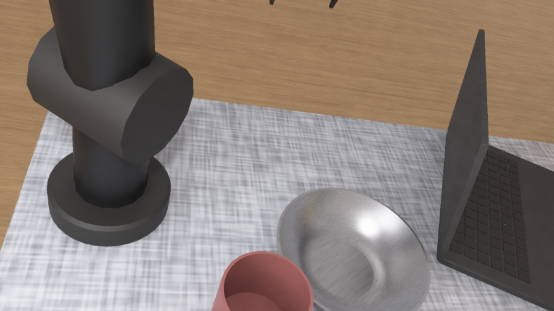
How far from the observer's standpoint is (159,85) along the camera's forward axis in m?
0.41

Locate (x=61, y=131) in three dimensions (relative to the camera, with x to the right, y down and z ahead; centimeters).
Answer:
(-28.0, -3.2, 61.7)

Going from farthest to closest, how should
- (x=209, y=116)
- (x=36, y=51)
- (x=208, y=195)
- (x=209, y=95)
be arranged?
1. (x=209, y=95)
2. (x=209, y=116)
3. (x=208, y=195)
4. (x=36, y=51)

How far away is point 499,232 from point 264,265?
38.1 cm

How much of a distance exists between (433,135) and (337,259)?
1.183ft

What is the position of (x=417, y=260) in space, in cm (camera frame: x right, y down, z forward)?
(16.8, 12.5, 56.7)

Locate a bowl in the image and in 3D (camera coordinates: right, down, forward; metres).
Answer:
[354,252], at (0.097, 0.121, 0.593)

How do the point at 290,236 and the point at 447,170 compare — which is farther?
the point at 447,170

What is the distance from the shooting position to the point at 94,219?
1.623ft

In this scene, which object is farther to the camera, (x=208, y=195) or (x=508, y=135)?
(x=508, y=135)

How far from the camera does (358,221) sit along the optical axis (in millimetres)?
612

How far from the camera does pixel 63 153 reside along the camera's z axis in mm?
591

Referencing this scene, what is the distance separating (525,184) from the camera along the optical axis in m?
0.78

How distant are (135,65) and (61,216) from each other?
202 millimetres

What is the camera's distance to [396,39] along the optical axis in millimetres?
2655

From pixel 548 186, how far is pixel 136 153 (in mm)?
681

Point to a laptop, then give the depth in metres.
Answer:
[497,203], 0.721 metres

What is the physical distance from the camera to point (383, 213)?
1.991ft

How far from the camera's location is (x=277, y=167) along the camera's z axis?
67.2 cm
